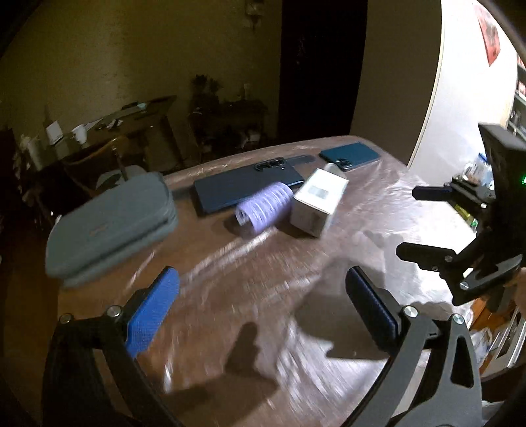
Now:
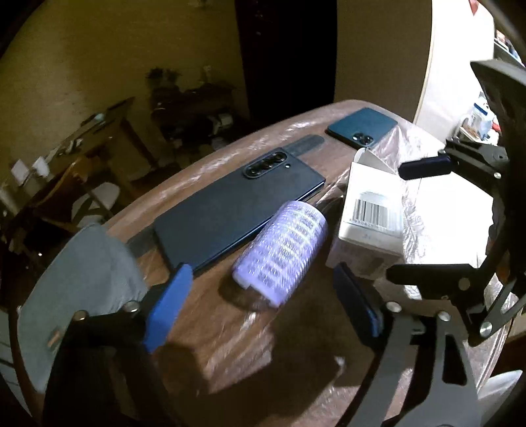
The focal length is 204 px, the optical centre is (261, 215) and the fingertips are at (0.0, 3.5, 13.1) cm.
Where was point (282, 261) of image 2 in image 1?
[262, 205]
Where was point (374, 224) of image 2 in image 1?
[319, 197]
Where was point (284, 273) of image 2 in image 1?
[262, 212]
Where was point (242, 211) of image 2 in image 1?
[249, 186]
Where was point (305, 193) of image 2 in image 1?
[289, 184]
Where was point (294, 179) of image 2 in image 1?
[285, 176]
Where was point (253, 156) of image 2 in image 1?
[264, 159]
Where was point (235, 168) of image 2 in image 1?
[250, 163]
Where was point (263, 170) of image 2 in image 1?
[267, 167]
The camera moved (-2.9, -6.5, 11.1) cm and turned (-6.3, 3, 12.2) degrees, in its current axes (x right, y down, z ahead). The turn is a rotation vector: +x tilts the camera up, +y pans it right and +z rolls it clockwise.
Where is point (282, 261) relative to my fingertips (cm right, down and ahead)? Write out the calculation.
Match in image 1: (262, 205)
Lens distortion: small
With the camera's turn undone = (262, 205) rotated by (6.3, -3, -12.2) degrees = (247, 184)
Disparity in y = 184 - 261 = -77 px
Pixels from centre = 184 - 215 = -31 px
Depth = (focal length * move down - pixels from centre * move ahead) / disparity = (204 * (-6.5) - (-31) * 11.1) / (-77) = (-1326 - (-344.1)) / (-77) = -981.9 / (-77) = 12.8 cm
Right of the camera = (x - centre x) * depth / focal length = (282 - 261) * 12.8 / 204 = 1.3 cm
Down from the camera = (y - centre y) * depth / focal length = (261 - 215) * 12.8 / 204 = 2.9 cm
Offset = (right, down, depth) - fingertips = (1.3, 2.9, 12.8) - (0.0, 3.5, 13.1) = (1.3, -0.6, -0.3) cm
Between the fingers? yes
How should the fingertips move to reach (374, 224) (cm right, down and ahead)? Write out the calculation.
Match in image 1: (319, 197)
Lens distortion: too large to triangulate
Depth by eye ≈ 11.9 cm
Right of the camera ≈ 7.5 cm
Down from the camera ≈ 0.6 cm
Offset = (right, down, depth) - fingertips = (7.5, 0.6, 11.9) - (0.0, 3.5, 13.1) = (7.5, -2.9, -1.2) cm
Between the fingers? no
